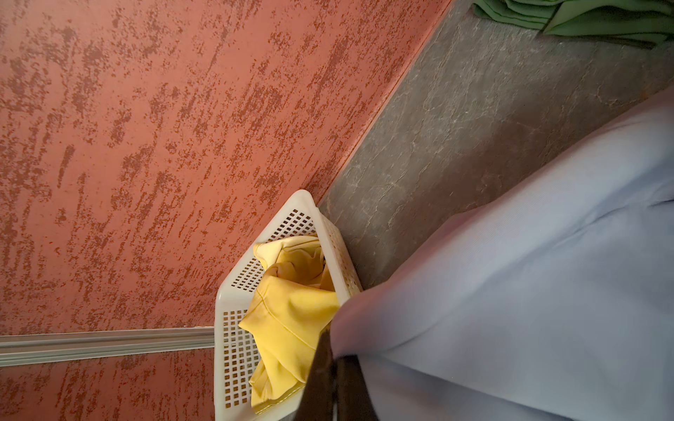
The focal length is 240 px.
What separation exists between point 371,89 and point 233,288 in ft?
1.59

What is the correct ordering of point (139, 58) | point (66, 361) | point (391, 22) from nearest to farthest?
point (139, 58) < point (391, 22) < point (66, 361)

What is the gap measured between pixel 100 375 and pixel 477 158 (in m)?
0.76

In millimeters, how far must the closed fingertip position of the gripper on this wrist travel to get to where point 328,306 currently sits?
212

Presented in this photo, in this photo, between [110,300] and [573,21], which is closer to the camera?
[573,21]

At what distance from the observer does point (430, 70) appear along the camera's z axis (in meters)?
0.40

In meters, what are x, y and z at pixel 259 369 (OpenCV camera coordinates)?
(-0.139, 0.277, 0.435)

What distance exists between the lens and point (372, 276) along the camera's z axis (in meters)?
0.38

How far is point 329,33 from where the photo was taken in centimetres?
36.8

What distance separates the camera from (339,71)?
408 mm

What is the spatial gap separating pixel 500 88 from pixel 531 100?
0.04 m

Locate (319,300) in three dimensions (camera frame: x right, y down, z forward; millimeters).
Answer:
(-19, 106, 294)

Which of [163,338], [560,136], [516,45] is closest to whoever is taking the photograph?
[560,136]

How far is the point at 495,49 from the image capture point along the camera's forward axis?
0.33 m

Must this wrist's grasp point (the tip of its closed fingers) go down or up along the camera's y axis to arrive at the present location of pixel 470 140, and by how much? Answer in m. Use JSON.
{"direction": "up", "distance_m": 0.138}

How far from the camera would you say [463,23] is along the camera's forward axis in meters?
0.38

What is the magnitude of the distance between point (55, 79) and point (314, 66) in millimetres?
315

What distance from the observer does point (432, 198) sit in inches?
13.54

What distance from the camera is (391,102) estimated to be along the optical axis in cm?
44.7

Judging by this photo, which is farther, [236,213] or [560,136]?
[236,213]

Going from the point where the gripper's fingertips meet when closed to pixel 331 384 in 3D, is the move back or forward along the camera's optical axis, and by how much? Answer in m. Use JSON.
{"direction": "back", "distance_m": 0.026}

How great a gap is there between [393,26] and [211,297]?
0.66 m

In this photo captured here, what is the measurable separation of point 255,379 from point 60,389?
1.136 feet

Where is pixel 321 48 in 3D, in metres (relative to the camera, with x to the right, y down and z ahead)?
(-0.021, -0.237, 0.375)

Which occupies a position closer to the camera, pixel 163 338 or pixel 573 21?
pixel 573 21

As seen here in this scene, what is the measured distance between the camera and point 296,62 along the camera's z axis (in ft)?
1.21

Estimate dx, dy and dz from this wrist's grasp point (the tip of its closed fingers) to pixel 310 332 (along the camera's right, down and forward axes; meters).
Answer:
(-0.029, 0.088, 0.187)
